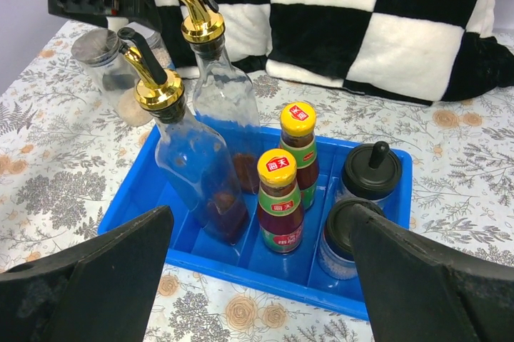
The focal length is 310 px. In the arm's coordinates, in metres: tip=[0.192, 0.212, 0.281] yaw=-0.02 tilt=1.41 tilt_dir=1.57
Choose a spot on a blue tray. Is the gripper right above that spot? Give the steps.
Blue tray: at (306, 288)
Going straight down, the gripper lands at: (281, 288)
Offset right in the image ≈ 0.026 m
Offset up in the image ≈ 0.000 m
Image right, in the arm's axes = (cos(yaw), sin(yaw)) = (cos(-0.02), sin(-0.02)) = (1.000, -0.020)
Image up, in the arm's axes = (-sin(yaw), cos(yaw)) = (0.020, 1.000)
Move = offset right × image right + offset up × image up = 0.026 × (1.000, -0.020) + 0.000 × (0.020, 1.000) = (0.026, -0.001) m
New position = tip + move = (0.192, 0.212) + (0.026, -0.001) = (0.218, 0.211) m
Length of the move = √(0.026² + (-0.001)²) = 0.026 m
Lined up (within 0.02 m)? 0.026 ≥ 0.02, so no
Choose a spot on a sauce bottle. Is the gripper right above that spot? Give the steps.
Sauce bottle: at (280, 211)
Going straight down, the gripper lands at: (281, 288)
Offset right in the image ≈ 0.005 m
Offset up in the image ≈ 0.059 m
Image right, in the arm's axes = (cos(yaw), sin(yaw)) = (cos(-0.02), sin(-0.02)) = (1.000, -0.020)
Image up, in the arm's axes = (-sin(yaw), cos(yaw)) = (0.020, 1.000)
Move = offset right × image right + offset up × image up = 0.005 × (1.000, -0.020) + 0.059 × (0.020, 1.000) = (0.006, 0.059) m
New position = tip + move = (0.192, 0.212) + (0.006, 0.059) = (0.198, 0.271) m
Length of the move = √(0.006² + 0.059²) = 0.059 m
Lined up (within 0.02 m)? 0.059 ≥ 0.02, so no
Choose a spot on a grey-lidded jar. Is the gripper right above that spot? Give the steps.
Grey-lidded jar: at (371, 174)
Going straight down, the gripper lands at: (281, 288)
Offset right in the image ≈ 0.103 m
Offset up in the image ≈ 0.109 m
Image right, in the arm's axes = (cos(yaw), sin(yaw)) = (cos(-0.02), sin(-0.02)) = (1.000, -0.020)
Image up, in the arm's axes = (-sin(yaw), cos(yaw)) = (0.020, 1.000)
Move = offset right × image right + offset up × image up = 0.103 × (1.000, -0.020) + 0.109 × (0.020, 1.000) = (0.105, 0.107) m
New position = tip + move = (0.192, 0.212) + (0.105, 0.107) = (0.297, 0.319) m
Length of the move = √(0.105² + 0.107²) = 0.150 m
Lined up (within 0.02 m)? 0.150 ≥ 0.02, so no
